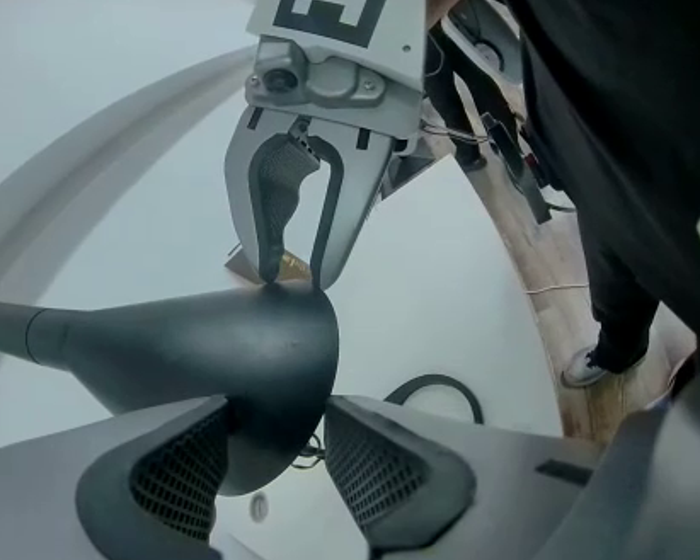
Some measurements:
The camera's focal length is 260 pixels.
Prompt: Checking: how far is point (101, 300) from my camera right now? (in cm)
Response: 37.1

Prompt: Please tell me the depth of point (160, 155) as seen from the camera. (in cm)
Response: 61.6

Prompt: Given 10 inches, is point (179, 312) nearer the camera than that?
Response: yep

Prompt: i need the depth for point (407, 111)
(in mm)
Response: 132

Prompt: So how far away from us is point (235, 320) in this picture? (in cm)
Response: 11.4

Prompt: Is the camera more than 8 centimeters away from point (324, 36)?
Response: yep

